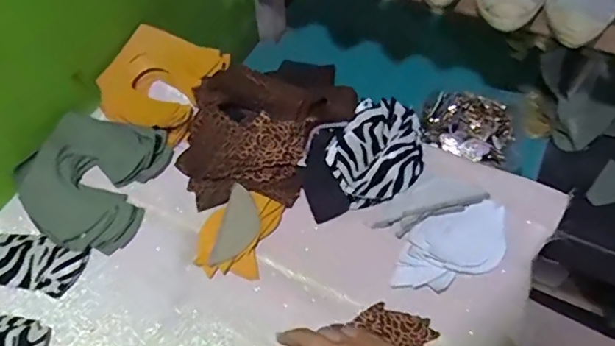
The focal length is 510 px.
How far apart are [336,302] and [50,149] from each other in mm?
395

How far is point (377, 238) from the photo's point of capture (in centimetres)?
60.3

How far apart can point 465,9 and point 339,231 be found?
0.336 metres

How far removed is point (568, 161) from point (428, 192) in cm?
31.5

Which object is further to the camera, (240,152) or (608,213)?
(608,213)

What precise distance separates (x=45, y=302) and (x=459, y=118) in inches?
24.11

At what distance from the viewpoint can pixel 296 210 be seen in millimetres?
628

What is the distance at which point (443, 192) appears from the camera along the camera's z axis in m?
0.622

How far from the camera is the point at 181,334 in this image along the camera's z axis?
1.791ft

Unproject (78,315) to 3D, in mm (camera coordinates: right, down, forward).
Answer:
(-248, 154, 556)

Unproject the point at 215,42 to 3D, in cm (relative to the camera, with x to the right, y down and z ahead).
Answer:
(-16.5, -23.6, 92.7)

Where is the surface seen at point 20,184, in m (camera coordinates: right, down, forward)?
(-0.346, 0.014, 0.619)

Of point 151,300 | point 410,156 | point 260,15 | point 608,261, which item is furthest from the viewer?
point 260,15

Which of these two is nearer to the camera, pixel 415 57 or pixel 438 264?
pixel 438 264

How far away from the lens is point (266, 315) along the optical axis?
559 mm

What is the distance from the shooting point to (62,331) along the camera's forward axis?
54.7 centimetres

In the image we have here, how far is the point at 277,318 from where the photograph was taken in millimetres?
556

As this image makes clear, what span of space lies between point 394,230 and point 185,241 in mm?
248

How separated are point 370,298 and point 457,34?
625 mm

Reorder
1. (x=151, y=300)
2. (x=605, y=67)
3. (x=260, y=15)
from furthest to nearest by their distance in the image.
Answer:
(x=260, y=15)
(x=605, y=67)
(x=151, y=300)

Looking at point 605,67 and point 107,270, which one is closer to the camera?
point 107,270

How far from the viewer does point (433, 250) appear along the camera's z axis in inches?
22.82

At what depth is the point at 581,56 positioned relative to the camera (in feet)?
2.469
